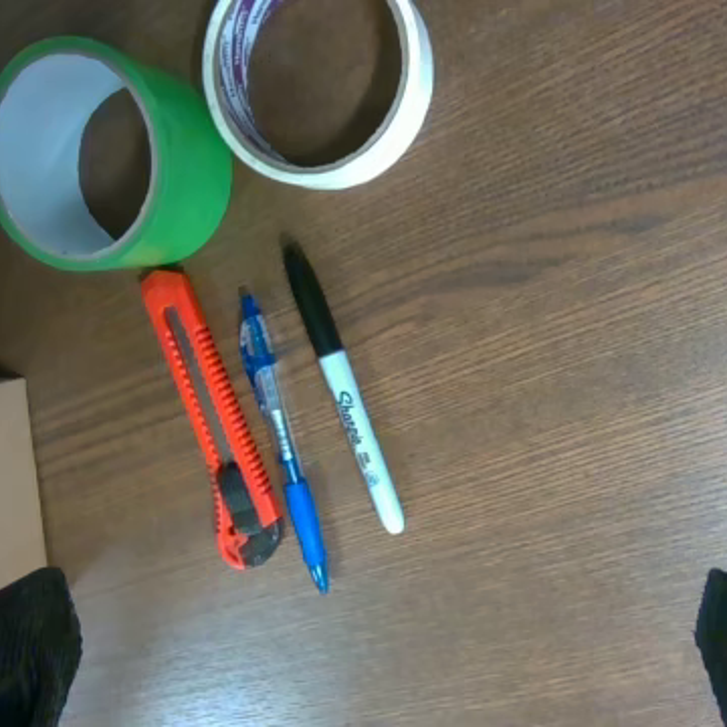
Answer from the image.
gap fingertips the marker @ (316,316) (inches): 8
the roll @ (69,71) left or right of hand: left
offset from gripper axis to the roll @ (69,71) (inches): left 5, up 3
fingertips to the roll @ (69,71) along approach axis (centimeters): 22
